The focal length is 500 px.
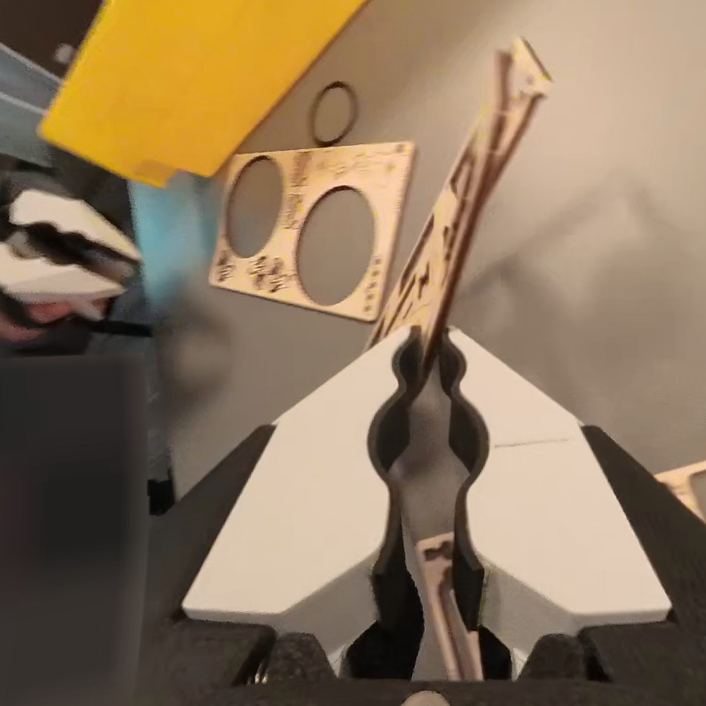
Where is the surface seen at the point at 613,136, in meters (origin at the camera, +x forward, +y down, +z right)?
(0.178, -0.081, 0.099)

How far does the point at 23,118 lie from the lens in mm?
3001

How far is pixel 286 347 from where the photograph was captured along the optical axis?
1.025 feet

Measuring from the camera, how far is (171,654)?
63 mm

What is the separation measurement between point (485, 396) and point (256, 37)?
0.902 ft

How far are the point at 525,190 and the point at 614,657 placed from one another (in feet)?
0.609

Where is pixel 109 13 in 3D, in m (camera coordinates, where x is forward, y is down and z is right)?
(0.265, -0.158, -0.109)

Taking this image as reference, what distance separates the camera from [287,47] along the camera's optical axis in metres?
0.303

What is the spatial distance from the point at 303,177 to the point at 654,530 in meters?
0.286

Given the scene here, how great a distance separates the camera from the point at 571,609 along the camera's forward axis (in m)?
0.059

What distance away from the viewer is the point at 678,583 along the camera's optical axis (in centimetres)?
6.0

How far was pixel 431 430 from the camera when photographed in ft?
0.745

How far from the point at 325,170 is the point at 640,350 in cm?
20.4

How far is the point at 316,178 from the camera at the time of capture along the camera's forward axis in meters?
0.303

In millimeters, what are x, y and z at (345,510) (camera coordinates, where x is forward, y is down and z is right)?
(79, 25, 0)

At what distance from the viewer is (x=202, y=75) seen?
0.308 metres
